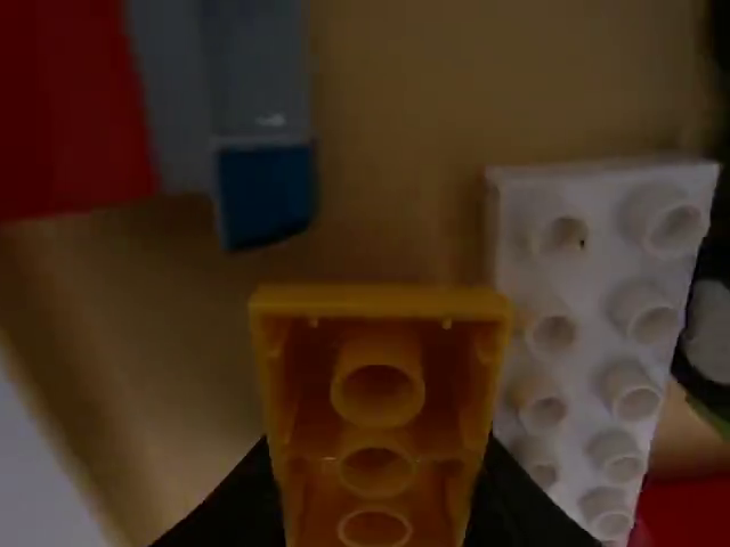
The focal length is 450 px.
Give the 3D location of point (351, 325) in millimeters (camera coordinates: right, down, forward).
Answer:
(-3, 7, 62)

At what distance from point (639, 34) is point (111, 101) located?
0.236 feet

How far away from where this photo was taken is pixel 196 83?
0.052 metres

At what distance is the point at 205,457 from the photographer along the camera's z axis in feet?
0.321

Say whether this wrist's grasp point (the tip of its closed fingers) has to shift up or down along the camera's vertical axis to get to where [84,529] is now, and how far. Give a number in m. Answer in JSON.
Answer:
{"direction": "down", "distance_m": 0.028}

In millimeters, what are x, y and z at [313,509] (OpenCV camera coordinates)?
(-10, 38, 72)

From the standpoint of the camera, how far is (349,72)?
65 millimetres

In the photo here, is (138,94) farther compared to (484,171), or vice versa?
(484,171)

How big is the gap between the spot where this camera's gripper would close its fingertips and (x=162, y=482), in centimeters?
4.9

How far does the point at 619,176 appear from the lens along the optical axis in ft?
0.215

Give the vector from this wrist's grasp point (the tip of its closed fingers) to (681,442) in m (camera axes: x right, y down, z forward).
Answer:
(0.070, 0.003, 0.007)

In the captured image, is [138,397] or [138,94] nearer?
[138,94]

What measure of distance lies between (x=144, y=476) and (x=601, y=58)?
0.117m

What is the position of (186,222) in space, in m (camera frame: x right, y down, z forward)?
(-0.031, -0.009, 0.074)

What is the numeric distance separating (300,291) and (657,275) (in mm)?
57

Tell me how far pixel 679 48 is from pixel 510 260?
0.132ft

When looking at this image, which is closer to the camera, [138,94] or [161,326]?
[138,94]

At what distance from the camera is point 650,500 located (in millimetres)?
104

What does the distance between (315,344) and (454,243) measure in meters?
0.031

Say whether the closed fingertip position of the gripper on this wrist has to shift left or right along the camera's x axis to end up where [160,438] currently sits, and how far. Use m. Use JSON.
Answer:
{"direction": "left", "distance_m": 0.046}

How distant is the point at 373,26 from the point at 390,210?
2.7 centimetres

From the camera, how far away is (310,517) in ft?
0.237

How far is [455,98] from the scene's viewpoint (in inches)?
2.64

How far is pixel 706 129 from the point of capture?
0.071 meters

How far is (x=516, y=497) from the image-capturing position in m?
0.061
